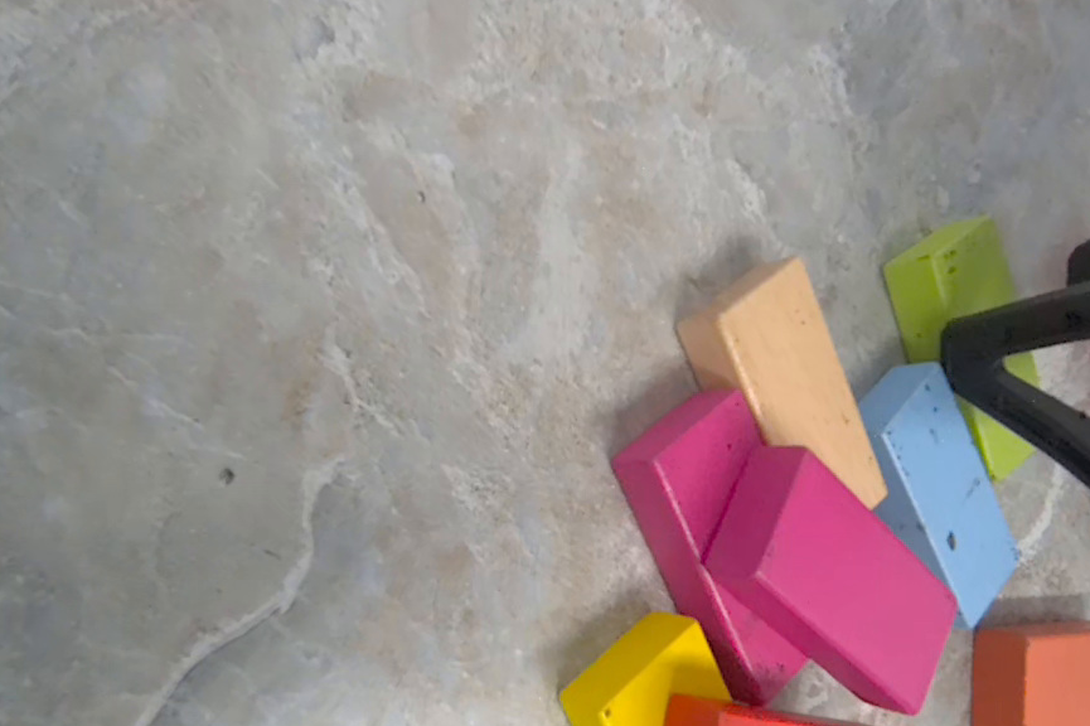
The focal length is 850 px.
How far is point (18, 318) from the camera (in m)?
0.131
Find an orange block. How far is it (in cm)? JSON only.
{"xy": [1052, 672], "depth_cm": 23.7}
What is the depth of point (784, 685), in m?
0.189
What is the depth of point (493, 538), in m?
0.170
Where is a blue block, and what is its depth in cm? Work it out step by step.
Pixel: (943, 514)
Endpoints: (885, 376), (981, 615)
Apparent size = sqrt((981 - 885)^2 + (615 - 376)^2) = 258 px
True size: about 6.5 cm
Depth = focal length * true size / apparent size = 850 * 6.5 / 258 = 21.4 cm
